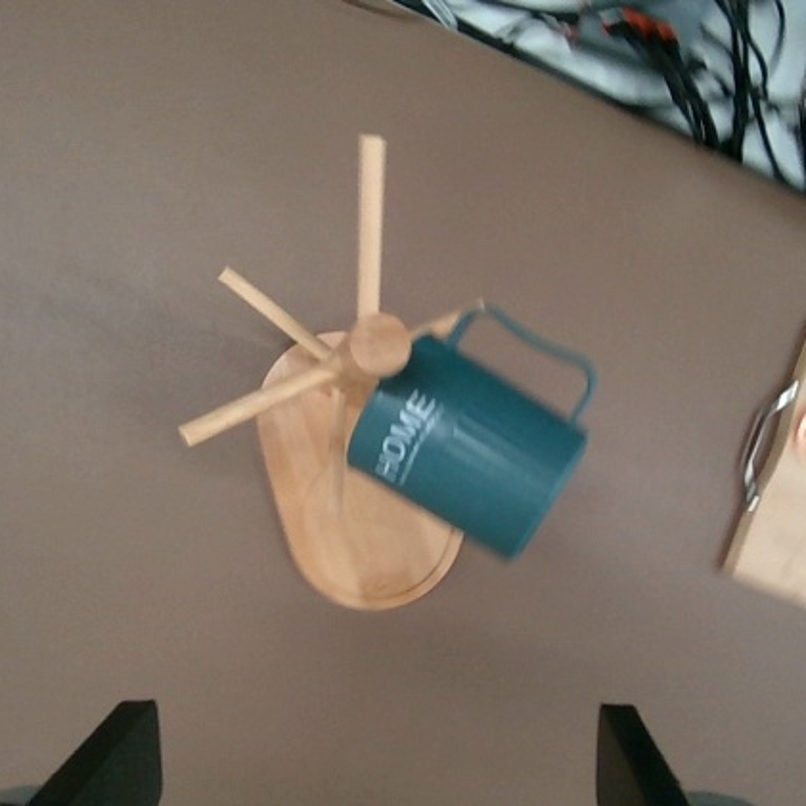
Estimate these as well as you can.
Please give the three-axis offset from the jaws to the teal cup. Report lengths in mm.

20 right, then 61 up, then 184 forward

